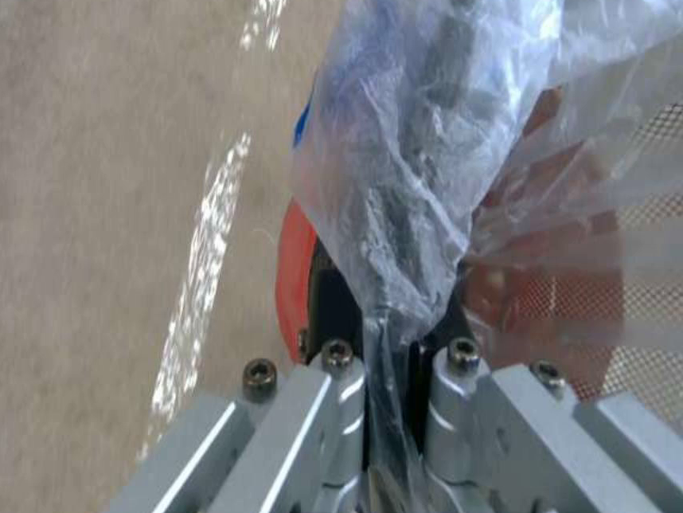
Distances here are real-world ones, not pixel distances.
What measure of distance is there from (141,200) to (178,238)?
0.05m

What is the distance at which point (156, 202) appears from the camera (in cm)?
45.4

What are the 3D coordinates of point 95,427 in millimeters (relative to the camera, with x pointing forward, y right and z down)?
(422, -270, 141)

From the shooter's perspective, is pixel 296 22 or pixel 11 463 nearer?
pixel 11 463

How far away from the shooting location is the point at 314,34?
52.1cm

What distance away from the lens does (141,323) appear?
441 mm

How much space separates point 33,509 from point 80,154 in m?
0.29

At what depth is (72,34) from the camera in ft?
1.46

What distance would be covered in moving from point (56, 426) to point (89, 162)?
0.22 m

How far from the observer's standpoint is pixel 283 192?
1.623 feet

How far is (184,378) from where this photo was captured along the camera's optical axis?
44.8 centimetres

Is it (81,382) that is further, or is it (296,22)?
(296,22)

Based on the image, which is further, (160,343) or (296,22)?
(296,22)

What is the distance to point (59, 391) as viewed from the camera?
0.42 meters

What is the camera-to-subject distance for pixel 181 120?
1.536 feet

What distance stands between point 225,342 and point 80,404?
16.0 centimetres

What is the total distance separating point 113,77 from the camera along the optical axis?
453 mm

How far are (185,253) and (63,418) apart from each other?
18.4 centimetres

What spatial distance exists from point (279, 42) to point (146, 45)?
0.16m

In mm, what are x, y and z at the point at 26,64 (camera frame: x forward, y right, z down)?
(431, -353, -161)

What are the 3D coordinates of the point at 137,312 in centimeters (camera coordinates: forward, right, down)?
(44.0, -23.3, 4.8)
